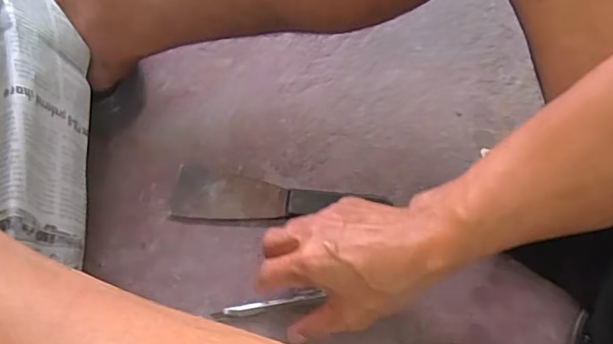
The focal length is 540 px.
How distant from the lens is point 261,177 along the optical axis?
0.500m

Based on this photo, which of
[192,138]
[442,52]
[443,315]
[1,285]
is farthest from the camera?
[442,52]

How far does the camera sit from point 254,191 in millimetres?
488

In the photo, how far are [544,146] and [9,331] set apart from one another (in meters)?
0.285

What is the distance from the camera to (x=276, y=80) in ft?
1.797

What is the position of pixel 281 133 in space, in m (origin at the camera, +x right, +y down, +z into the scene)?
(-0.024, -0.037, 0.519)

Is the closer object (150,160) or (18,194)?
(18,194)

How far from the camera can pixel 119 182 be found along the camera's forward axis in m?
0.497

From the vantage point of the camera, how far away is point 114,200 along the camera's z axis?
49.0 centimetres

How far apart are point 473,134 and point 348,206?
0.190m

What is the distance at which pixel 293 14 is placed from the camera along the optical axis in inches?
16.77

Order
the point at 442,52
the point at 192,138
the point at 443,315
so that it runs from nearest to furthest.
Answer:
1. the point at 443,315
2. the point at 192,138
3. the point at 442,52

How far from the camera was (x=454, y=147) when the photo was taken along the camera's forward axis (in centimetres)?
52.2

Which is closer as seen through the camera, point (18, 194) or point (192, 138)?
point (18, 194)

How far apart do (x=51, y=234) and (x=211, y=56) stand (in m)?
0.260

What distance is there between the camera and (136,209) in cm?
48.8

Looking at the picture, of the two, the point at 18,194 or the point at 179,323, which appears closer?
the point at 179,323

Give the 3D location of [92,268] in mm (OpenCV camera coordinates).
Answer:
(-183, 83, 460)

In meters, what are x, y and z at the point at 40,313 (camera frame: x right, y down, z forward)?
(-0.071, 0.038, 0.143)

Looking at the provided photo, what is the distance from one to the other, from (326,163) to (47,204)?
9.64 inches

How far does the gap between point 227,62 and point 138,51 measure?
110 mm

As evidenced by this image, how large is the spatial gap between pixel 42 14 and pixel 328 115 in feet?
0.859

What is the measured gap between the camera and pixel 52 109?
38.1 cm
